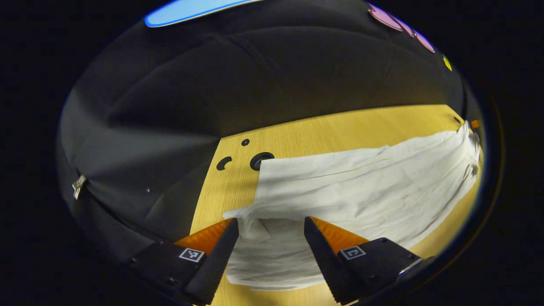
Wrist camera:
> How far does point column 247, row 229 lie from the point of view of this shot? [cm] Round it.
17cm
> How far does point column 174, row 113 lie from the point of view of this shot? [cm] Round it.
28cm
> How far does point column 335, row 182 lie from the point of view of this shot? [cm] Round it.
21cm
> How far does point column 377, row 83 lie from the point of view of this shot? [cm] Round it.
24cm
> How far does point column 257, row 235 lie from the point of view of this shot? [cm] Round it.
16cm
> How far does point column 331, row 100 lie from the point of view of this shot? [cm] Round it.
30cm
